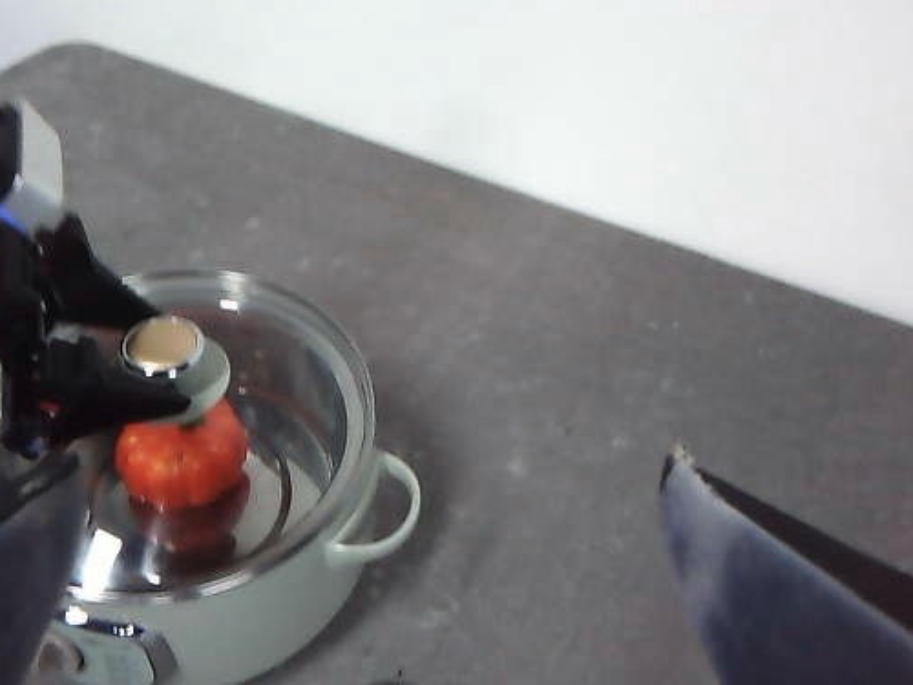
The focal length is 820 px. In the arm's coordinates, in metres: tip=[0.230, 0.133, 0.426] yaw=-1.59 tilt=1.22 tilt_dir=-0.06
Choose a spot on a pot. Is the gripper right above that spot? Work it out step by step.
Pot: pixel (165, 620)
Where the gripper would land: below the image
Gap right in the image ≈ -0.074 m
Gap up in the image ≈ 0.126 m
Image right, in the arm's axes = (cos(yaw), sin(yaw)) = (cos(-1.59), sin(-1.59)) = (-0.019, -1.000)
Image up, in the arm's axes = (-sin(yaw), cos(yaw)) = (1.000, -0.019)
Move = gap right × image right + gap up × image up = -0.074 × (-0.019, -1.000) + 0.126 × (1.000, -0.019) = (0.127, 0.072) m
Target = tip + move = (0.230, 0.133) + (0.127, 0.072) = (0.357, 0.205) m
Distance to move = √(0.127² + 0.072²) = 0.146 m
Lined up (within 0.02 m)? 0.146 ≥ 0.02, so no
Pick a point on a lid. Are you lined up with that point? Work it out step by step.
Lid: pixel (298, 391)
Where the gripper would land: below the image
Gap right in the image ≈ -0.021 m
Gap up in the image ≈ 0.305 m
Image right, in the arm's axes = (cos(yaw), sin(yaw)) = (cos(-1.59), sin(-1.59)) = (-0.019, -1.000)
Image up, in the arm's axes = (-sin(yaw), cos(yaw)) = (1.000, -0.019)
Move = gap right × image right + gap up × image up = -0.021 × (-0.019, -1.000) + 0.305 × (1.000, -0.019) = (0.305, 0.015) m
Target = tip + move = (0.230, 0.133) + (0.305, 0.015) = (0.535, 0.148) m
Distance to move = √(0.305² + 0.015²) = 0.305 m
Lined up (within 0.02 m)? 0.305 ≥ 0.02, so no
